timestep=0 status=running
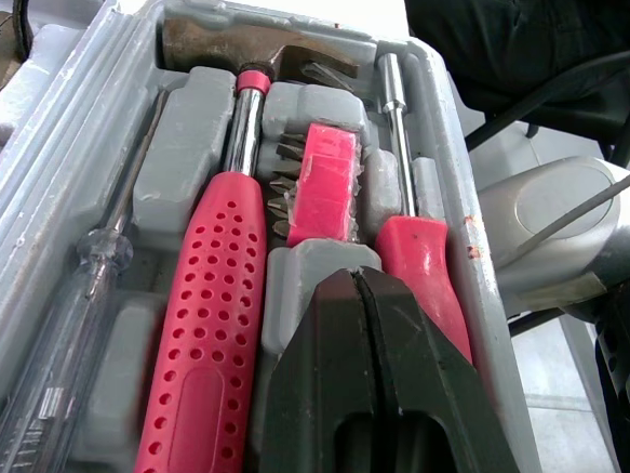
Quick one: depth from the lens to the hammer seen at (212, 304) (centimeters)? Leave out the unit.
9.8
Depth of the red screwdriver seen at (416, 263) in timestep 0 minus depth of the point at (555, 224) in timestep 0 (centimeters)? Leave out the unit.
-12.1
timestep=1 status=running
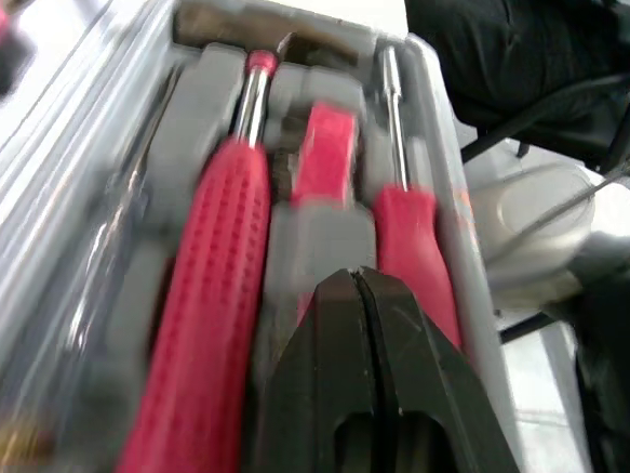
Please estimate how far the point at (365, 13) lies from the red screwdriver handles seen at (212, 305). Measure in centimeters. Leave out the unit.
22.2
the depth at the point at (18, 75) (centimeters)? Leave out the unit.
12.5
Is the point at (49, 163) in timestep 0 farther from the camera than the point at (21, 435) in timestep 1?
yes
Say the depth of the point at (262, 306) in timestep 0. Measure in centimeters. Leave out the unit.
10.6
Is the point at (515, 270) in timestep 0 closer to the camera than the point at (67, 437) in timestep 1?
no
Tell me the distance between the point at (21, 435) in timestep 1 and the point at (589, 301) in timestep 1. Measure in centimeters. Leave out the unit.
25.4
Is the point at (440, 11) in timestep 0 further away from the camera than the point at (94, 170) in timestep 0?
yes
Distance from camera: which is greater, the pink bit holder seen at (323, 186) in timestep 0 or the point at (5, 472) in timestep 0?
pink bit holder seen at (323, 186) in timestep 0
